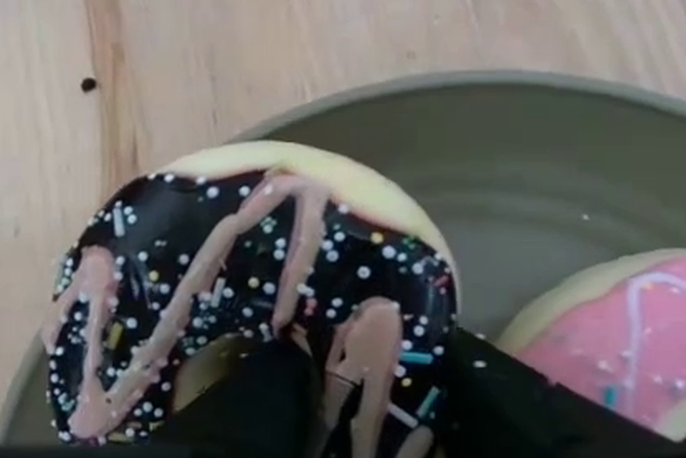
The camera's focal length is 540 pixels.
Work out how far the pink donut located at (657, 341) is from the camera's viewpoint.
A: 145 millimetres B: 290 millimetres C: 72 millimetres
C: 72 millimetres
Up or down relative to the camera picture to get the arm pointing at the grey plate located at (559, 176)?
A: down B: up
B: up
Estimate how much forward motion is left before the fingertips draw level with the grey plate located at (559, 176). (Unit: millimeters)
14 millimetres
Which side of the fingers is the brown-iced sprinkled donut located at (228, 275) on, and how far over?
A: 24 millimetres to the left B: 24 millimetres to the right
A: 24 millimetres to the left
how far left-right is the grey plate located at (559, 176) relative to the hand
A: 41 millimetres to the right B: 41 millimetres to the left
A: 41 millimetres to the right
